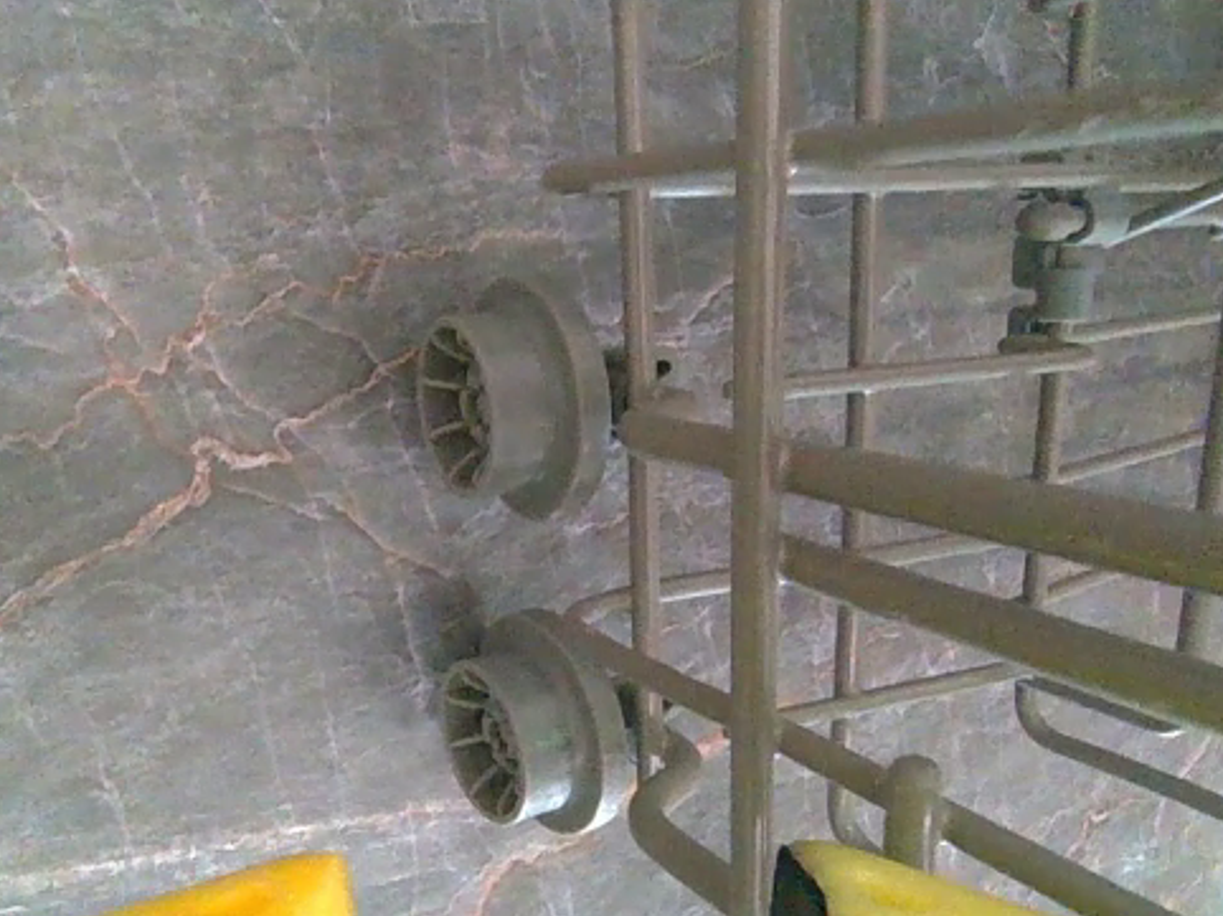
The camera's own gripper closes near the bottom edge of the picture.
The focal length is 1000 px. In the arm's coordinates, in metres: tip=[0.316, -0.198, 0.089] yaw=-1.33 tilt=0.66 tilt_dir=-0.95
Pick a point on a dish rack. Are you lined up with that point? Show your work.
Dish rack: pixel (564, 739)
Spot straight below the gripper: (279, 667)
Offset right in the picture ≈ 0.028 m
Offset up in the picture ≈ -0.006 m
Picture right, in the arm's axes = (cos(yaw), sin(yaw)) = (cos(-1.33), sin(-1.33)) = (0.238, -0.971)
Picture up, in the arm's axes = (-sin(yaw), cos(yaw)) = (0.971, 0.238)
Move = offset right · picture right + offset up · picture up = 0.028 · (0.238, -0.971) + (-0.006) · (0.971, 0.238) = (0.001, -0.029) m
Target = tip + move = (0.316, -0.198) + (0.001, -0.029) = (0.317, -0.227) m
Distance to move = √(0.001² + (-0.029)²) = 0.029 m
Lined up (within 0.02 m)? 0.029 ≥ 0.02, so no
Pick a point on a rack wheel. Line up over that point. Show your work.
Rack wheel: pixel (513, 371)
Spot straight below the gripper: (279, 667)
Offset right in the picture ≈ 0.023 m
Offset up in the picture ≈ 0.046 m
Picture right, in the arm's axes = (cos(yaw), sin(yaw)) = (cos(-1.33), sin(-1.33)) = (0.238, -0.971)
Picture up, in the arm's axes = (-sin(yaw), cos(yaw)) = (0.971, 0.238)
Move = offset right · picture right + offset up · picture up = 0.023 · (0.238, -0.971) + 0.046 · (0.971, 0.238) = (0.050, -0.011) m
Target = tip + move = (0.316, -0.198) + (0.050, -0.011) = (0.366, -0.209) m
Distance to move = √(0.050² + (-0.011)²) = 0.051 m
Lined up before moving (within 0.02 m)? 0.051 ≥ 0.02, so no
